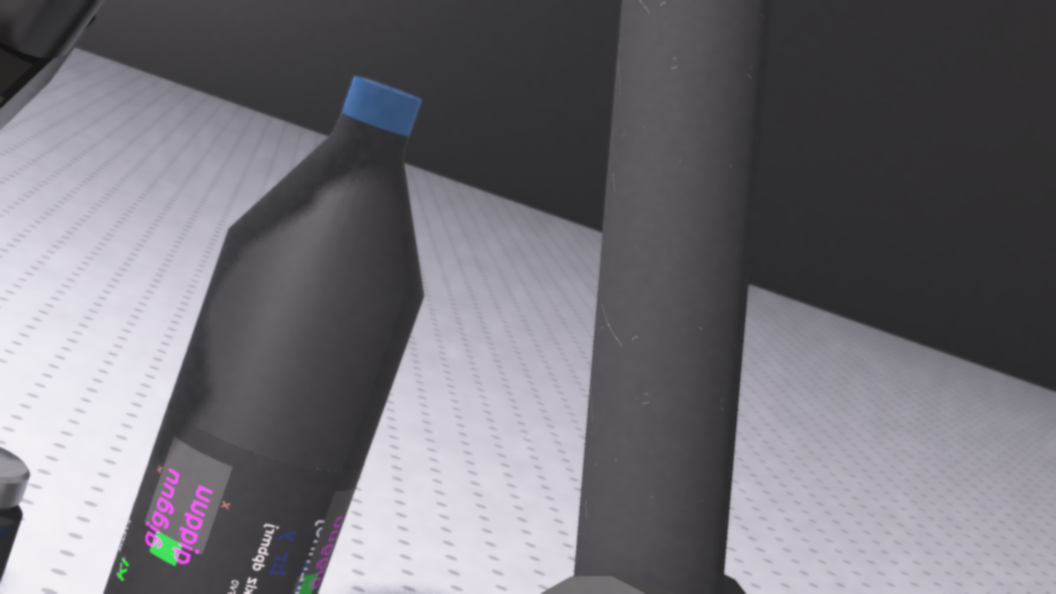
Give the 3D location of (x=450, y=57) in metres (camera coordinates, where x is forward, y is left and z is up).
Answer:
(4.179, 0.164, 0.503)

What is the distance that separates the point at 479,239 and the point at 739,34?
107.64 inches

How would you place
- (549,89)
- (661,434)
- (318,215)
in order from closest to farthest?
(661,434) < (318,215) < (549,89)

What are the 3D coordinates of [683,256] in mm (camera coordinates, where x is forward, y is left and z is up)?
(576, -45, 12)

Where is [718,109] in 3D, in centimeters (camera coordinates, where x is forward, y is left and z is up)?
(57.7, -5.5, 5.4)

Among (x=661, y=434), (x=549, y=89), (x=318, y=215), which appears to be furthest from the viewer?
(x=549, y=89)

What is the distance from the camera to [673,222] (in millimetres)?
576

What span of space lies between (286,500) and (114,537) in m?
0.36

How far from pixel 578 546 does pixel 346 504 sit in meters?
0.27

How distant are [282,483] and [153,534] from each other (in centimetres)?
6.0

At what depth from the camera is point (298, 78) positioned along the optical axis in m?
4.16

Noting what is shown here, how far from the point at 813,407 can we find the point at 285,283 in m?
2.01

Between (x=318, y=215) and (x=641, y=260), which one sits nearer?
(x=641, y=260)

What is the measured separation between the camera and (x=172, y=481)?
2.706ft

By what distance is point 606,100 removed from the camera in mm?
4224

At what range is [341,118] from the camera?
83.2 centimetres

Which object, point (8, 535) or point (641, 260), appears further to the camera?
point (8, 535)

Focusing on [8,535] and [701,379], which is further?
[8,535]

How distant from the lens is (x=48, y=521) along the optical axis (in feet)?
3.71

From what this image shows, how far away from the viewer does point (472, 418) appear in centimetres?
184.4

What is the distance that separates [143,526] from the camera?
2.734 ft

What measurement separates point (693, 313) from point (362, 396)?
0.911ft

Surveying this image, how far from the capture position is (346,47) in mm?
4156
